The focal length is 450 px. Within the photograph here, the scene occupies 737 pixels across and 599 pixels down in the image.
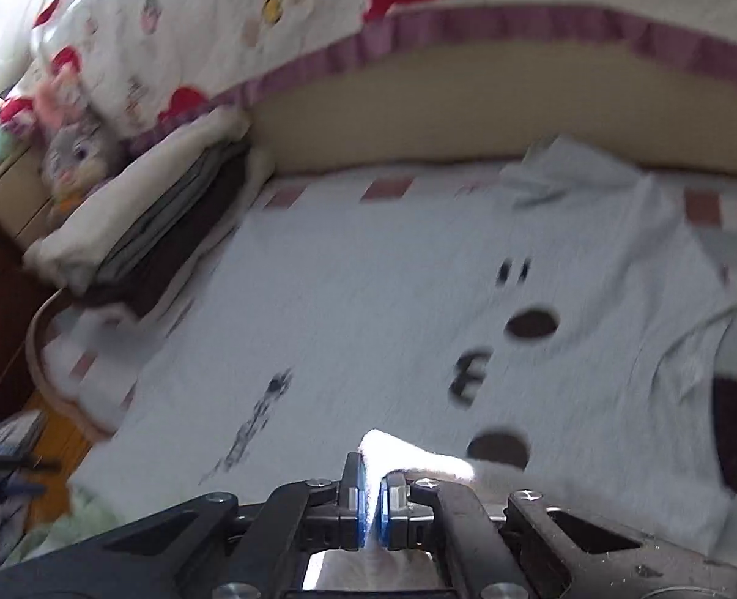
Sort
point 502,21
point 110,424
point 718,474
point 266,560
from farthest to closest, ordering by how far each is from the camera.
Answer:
point 110,424 > point 502,21 > point 718,474 > point 266,560

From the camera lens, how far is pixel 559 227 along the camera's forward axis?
1.497 feet

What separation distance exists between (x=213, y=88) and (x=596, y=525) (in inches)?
32.24

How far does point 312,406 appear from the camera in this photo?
1.389 ft

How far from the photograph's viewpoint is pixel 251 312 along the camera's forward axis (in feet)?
1.87

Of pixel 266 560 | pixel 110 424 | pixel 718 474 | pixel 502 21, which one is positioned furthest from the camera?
pixel 110 424

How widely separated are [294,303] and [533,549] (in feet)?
1.62

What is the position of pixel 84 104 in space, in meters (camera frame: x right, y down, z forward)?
(-0.649, -0.473, 0.856)

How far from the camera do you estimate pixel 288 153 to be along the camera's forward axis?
0.79m

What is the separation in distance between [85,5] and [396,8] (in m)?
0.74

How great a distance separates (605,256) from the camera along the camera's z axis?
0.40 m

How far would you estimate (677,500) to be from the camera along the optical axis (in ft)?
0.77

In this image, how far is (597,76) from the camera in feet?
1.45

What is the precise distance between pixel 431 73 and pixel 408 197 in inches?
6.86

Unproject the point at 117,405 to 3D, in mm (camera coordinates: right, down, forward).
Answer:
(-340, 134, 547)

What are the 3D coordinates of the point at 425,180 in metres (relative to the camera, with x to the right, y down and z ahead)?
(0.078, -0.167, 0.628)

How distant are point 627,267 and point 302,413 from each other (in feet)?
1.10

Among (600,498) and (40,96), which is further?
(40,96)

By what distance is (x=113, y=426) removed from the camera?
52.1 centimetres

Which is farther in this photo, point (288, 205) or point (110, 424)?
point (288, 205)

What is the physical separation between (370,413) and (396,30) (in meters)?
0.40

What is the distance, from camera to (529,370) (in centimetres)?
35.7
